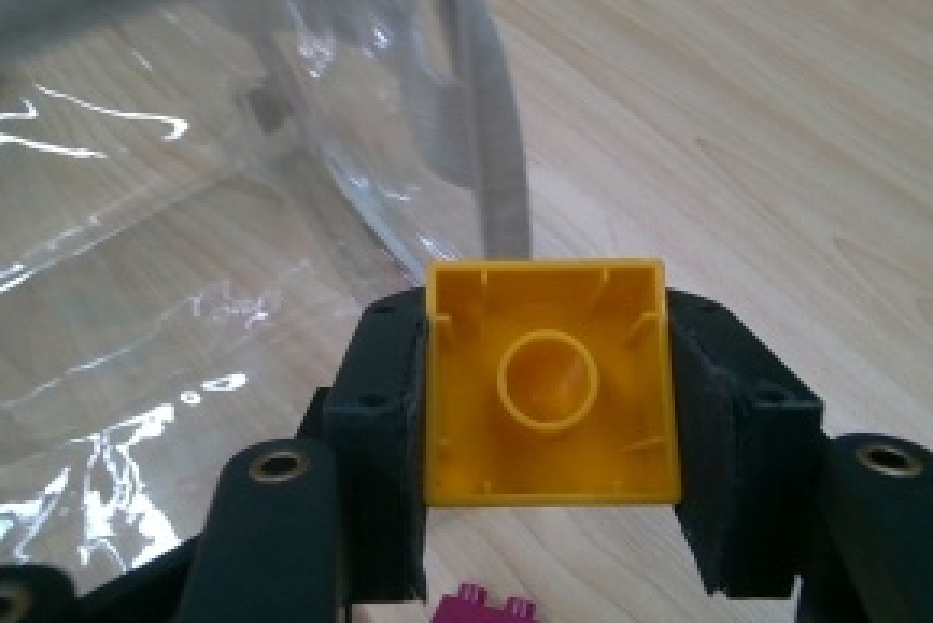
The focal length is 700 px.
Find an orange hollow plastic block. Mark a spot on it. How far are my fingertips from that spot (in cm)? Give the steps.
Where the fingertips would meet: at (535, 335), depth ≈ 11.2 cm
Orange hollow plastic block: at (550, 414), depth ≈ 10.2 cm
Ahead = object depth - fingertip depth = 10.2 - 11.2 = -1.0 cm
Right of the fingertips ≈ 0.1 cm
Down from the fingertips ≈ 1.1 cm
Total distance = √(ahead² + right² + down²) = √((-1.0)² + 0.1² + 1.1²) = 1.5 cm
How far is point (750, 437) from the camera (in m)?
0.072
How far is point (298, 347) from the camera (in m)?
0.287
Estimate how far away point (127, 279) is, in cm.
31.2
